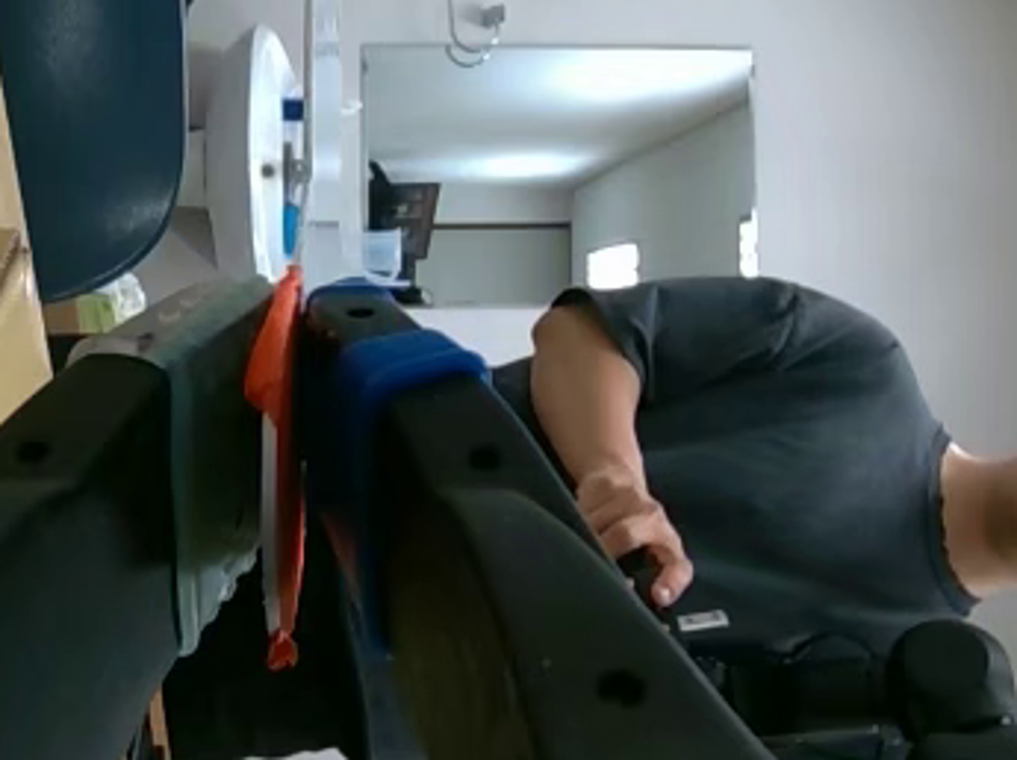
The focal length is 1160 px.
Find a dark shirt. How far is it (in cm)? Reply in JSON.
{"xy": [794, 446], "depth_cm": 107.0}
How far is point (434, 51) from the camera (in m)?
2.755
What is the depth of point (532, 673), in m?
0.067
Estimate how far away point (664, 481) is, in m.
1.065
